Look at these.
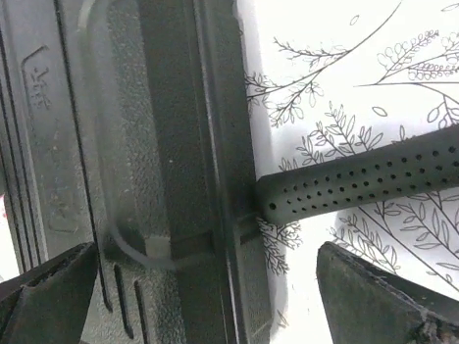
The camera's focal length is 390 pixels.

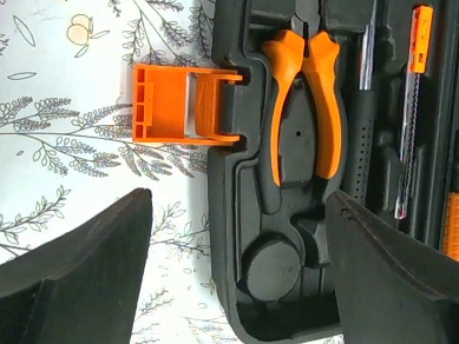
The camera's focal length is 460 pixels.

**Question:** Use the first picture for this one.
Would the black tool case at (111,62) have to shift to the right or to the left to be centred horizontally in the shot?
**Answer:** right

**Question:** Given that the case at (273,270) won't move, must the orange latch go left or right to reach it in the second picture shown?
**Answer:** right

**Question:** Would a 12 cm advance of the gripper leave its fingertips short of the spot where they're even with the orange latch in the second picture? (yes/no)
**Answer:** no

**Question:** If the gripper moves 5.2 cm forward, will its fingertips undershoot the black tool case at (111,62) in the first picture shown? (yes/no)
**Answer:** no

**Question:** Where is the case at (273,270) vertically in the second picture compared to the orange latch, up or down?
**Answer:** down

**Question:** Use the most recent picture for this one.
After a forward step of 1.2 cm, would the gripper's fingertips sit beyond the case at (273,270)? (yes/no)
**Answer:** no

